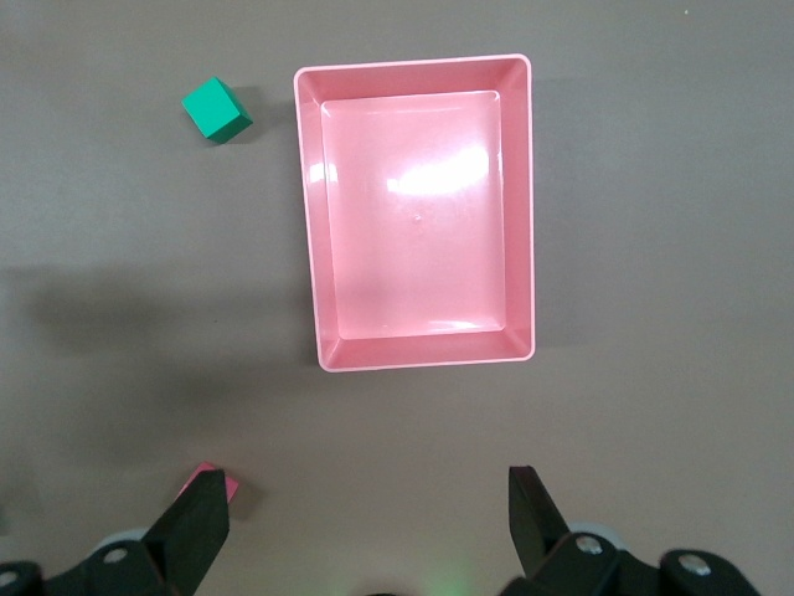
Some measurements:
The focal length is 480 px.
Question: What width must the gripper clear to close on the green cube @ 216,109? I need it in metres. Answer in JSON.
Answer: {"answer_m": 0.056}

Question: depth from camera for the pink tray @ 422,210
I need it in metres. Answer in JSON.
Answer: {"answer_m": 0.602}

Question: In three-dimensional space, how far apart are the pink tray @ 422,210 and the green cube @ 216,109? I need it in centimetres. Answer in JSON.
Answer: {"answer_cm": 26.4}

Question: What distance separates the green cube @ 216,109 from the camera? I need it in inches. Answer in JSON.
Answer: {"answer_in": 21.1}

